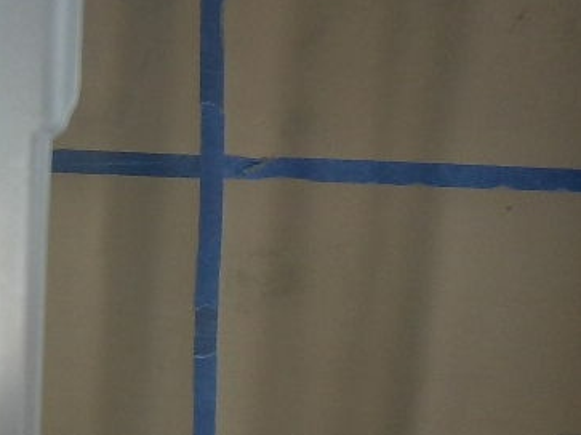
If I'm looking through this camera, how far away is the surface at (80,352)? The camera sees the surface at (80,352) at a depth of 0.327 m.
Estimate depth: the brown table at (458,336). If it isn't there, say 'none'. Along the camera's viewing axis, the brown table at (458,336) is 0.330 m out.
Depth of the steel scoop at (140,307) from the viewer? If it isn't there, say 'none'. none
